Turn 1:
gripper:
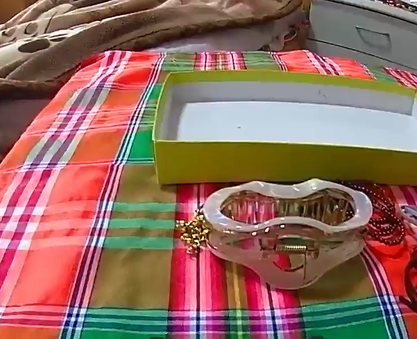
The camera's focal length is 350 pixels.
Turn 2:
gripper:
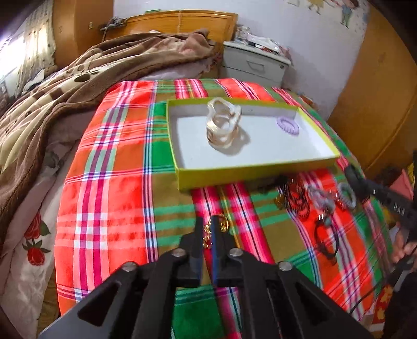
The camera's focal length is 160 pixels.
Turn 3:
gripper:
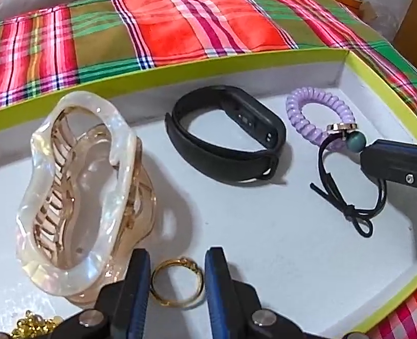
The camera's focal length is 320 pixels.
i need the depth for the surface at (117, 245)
Approximately 105 mm.

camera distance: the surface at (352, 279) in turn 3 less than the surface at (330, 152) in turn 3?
Yep.

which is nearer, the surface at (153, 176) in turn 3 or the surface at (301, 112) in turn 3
The surface at (153, 176) in turn 3 is closer to the camera.

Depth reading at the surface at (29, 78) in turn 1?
It's roughly 520 mm from the lens.

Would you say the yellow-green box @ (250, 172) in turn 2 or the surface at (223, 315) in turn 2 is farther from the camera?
The yellow-green box @ (250, 172) in turn 2 sits farther back.

